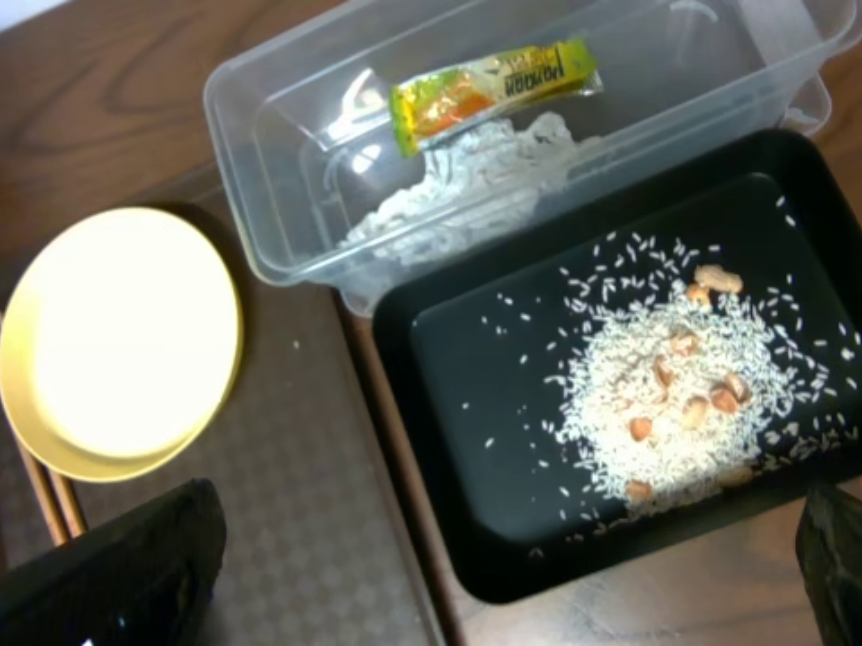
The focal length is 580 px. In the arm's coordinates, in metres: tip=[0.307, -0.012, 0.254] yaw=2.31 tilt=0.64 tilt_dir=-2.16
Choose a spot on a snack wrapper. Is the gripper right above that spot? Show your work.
Snack wrapper: at (455, 97)
Going straight down, the gripper lands at: (580, 459)
Gap right in the picture ≈ -0.072 m
Gap up in the picture ≈ 0.222 m
Picture right, in the arm's axes = (cos(yaw), sin(yaw)) = (cos(2.31), sin(2.31)) = (-0.674, 0.739)
Picture up, in the arm's axes = (-sin(yaw), cos(yaw)) = (-0.739, -0.674)
Move = gap right · picture right + gap up · picture up = -0.072 · (-0.674, 0.739) + 0.222 · (-0.739, -0.674) = (-0.116, -0.203) m
Target = tip + move = (0.307, -0.012) + (-0.116, -0.203) = (0.191, -0.215) m
Distance to move = √((-0.116)² + (-0.203)²) = 0.234 m
Lined up (within 0.02 m)? 0.234 ≥ 0.02, so no
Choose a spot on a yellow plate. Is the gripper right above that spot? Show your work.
Yellow plate: at (119, 349)
Going straight down, the gripper lands at: (580, 459)
Gap right in the picture ≈ -0.321 m
Gap up in the picture ≈ 0.072 m
Picture right, in the arm's axes = (cos(yaw), sin(yaw)) = (cos(2.31), sin(2.31)) = (-0.674, 0.739)
Picture up, in the arm's axes = (-sin(yaw), cos(yaw)) = (-0.739, -0.674)
Move = gap right · picture right + gap up · picture up = -0.321 · (-0.674, 0.739) + 0.072 · (-0.739, -0.674) = (0.163, -0.286) m
Target = tip + move = (0.307, -0.012) + (0.163, -0.286) = (0.470, -0.298) m
Distance to move = √(0.163² + (-0.286)²) = 0.329 m
Lined up (within 0.02 m)? 0.329 ≥ 0.02, so no
